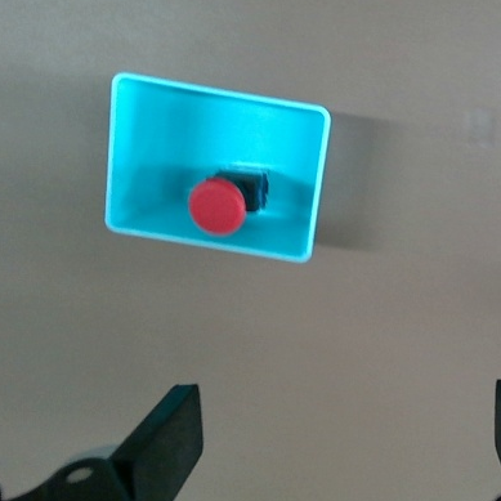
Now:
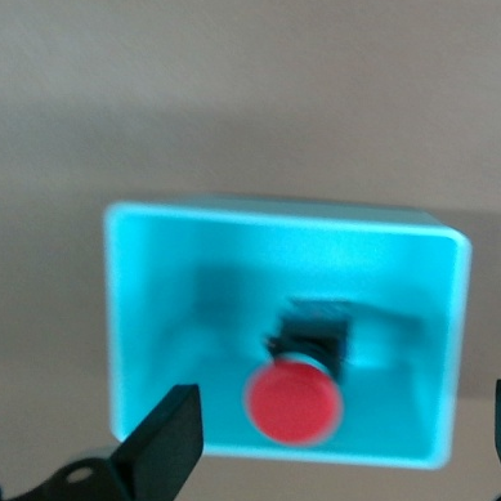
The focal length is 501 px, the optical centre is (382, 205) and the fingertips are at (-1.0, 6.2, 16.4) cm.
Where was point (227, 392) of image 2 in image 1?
[180, 212]
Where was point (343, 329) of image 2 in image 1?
[258, 179]
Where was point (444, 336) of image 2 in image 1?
[315, 182]
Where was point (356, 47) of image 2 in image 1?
out of view
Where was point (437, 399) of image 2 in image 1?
[309, 222]
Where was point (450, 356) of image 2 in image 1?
[316, 192]
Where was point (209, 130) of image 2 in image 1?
[183, 42]
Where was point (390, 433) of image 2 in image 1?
[279, 244]
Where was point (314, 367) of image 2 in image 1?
[233, 187]
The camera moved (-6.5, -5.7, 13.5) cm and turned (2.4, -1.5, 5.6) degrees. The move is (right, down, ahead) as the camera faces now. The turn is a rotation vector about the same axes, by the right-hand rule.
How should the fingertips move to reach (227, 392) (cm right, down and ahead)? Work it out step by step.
Match in image 1: (180, 212)
Lens distortion: small
Corrected for the turn = (180, 212) rotated by (-2.4, 1.5, -5.6) degrees = (197, 252)
Parallax in y = 252 - 392 = -140 px
Pixels from centre = 252 - 205 = 47 px
Depth = (focal length * move down - pixels from centre * move ahead) / parallax = (501 * (-5.7) - 47 * 13.5) / (-140) = (-2855.7 - 634.5) / (-140) = -3490.2 / (-140) = 24.9 cm
Right of the camera = (x - centre x) * depth / focal length = (227 - 382) * 24.9 / 501 = -7.7 cm
Down from the camera = (y - centre y) * depth / focal length = (392 - 205) * 24.9 / 501 = 9.3 cm
From the fingertips = (right, down, depth) - fingertips = (-7.7, 9.3, 24.9) - (-1.0, 6.2, 16.4) = (-6.7, 3.1, 8.5) cm
Would closing now pinch that exact spot? no
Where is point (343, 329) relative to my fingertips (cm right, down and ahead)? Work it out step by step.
Match in image 1: (258, 179)
Lens distortion: small
Corrected for the turn = (258, 179) rotated by (-2.4, 1.5, -5.6) degrees = (271, 212)
Parallax in y = 212 - 329 = -117 px
Pixels from centre = 212 - 205 = 7 px
Depth = (focal length * move down - pixels from centre * move ahead) / parallax = (501 * (-5.7) - 7 * 13.5) / (-117) = (-2855.7 - 94.5) / (-117) = -2950.2 / (-117) = 25.2 cm
Right of the camera = (x - centre x) * depth / focal length = (343 - 382) * 25.2 / 501 = -2.0 cm
Down from the camera = (y - centre y) * depth / focal length = (329 - 205) * 25.2 / 501 = 6.2 cm
From the fingertips = (right, down, depth) - fingertips = (-2.0, 6.2, 25.2) - (-1.0, 6.2, 16.4) = (-1.0, 0.0, 8.8) cm
Would closing now pinch that exact spot? no
